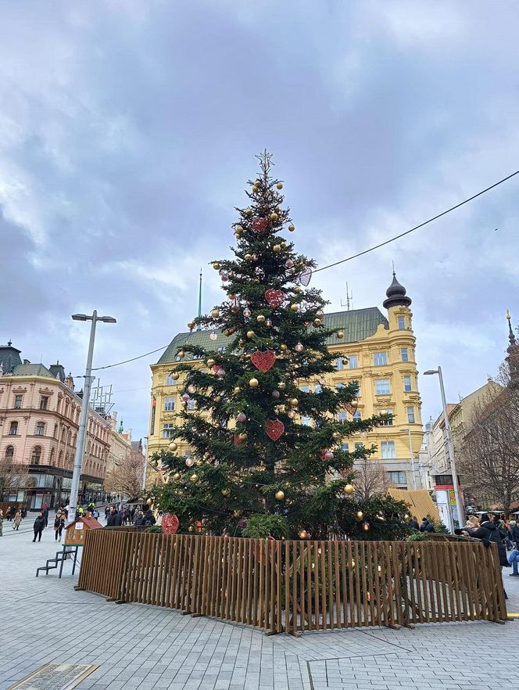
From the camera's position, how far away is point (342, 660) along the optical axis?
628cm

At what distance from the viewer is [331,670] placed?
5.92m

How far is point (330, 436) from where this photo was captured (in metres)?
10.3

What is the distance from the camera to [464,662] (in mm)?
6328

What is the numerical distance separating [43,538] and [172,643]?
23.7m

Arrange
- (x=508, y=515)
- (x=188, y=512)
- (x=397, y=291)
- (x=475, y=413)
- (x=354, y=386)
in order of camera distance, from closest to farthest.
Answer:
1. (x=188, y=512)
2. (x=354, y=386)
3. (x=508, y=515)
4. (x=475, y=413)
5. (x=397, y=291)

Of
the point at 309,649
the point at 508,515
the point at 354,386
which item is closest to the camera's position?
the point at 309,649

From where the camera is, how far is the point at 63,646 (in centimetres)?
679

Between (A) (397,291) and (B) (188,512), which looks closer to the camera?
(B) (188,512)

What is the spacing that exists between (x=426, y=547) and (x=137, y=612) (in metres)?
5.76

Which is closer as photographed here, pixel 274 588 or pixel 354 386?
pixel 274 588

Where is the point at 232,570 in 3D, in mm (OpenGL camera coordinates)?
(-493, -4122, -8273)

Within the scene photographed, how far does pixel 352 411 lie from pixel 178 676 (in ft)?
25.1

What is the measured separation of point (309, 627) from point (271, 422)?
4644 mm

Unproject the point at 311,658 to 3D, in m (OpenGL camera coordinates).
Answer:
(0.73, -4.38, -6.34)

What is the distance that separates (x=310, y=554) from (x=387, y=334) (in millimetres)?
46189

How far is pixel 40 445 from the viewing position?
60.7 meters

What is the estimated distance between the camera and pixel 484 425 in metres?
33.0

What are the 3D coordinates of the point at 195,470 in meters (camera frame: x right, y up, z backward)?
(-1.47, -2.90, -10.46)

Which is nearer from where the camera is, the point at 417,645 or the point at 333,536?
the point at 417,645

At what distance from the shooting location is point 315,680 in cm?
559

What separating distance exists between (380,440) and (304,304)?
128 ft

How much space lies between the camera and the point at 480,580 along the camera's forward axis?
8609mm
